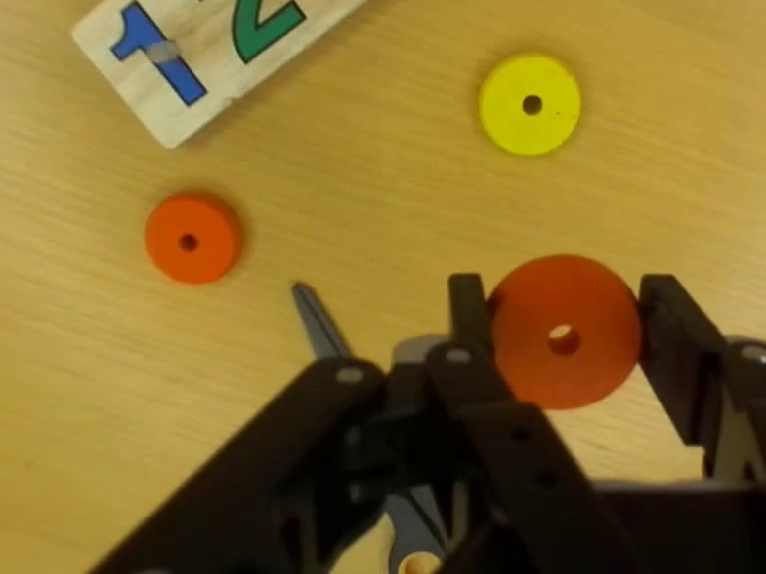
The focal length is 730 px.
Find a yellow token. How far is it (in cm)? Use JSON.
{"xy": [529, 101], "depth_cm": 26.5}
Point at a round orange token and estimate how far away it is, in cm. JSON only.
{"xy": [193, 225], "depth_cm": 28.0}
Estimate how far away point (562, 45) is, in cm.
26.4
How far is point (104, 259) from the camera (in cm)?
29.6
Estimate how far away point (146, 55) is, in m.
0.245
